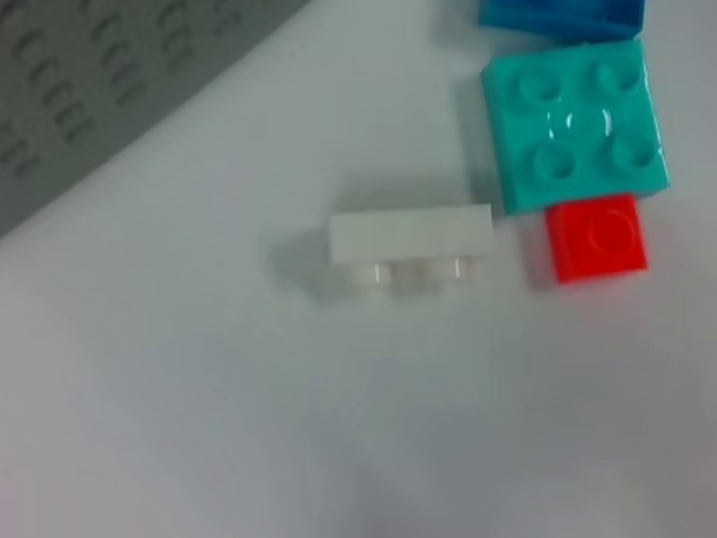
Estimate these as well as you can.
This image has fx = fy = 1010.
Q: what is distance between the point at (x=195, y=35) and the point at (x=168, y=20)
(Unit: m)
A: Approx. 0.016 m.
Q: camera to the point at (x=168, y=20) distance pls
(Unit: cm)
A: Approx. 14.6 cm.
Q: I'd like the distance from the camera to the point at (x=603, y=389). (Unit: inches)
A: Approx. 8.2 in.
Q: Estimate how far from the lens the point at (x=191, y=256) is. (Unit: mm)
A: Approx. 201 mm.
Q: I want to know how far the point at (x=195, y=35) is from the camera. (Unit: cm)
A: Approx. 16.2 cm.
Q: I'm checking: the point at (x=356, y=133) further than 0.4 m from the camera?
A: No.
